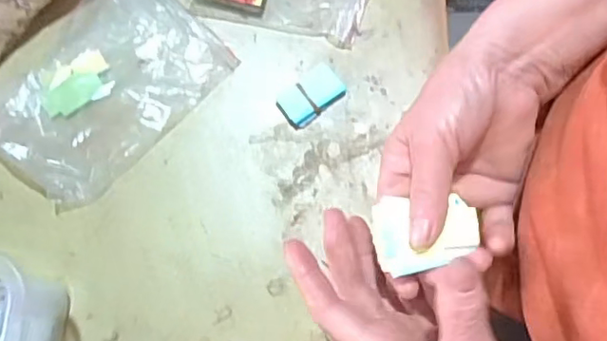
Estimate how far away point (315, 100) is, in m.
0.559
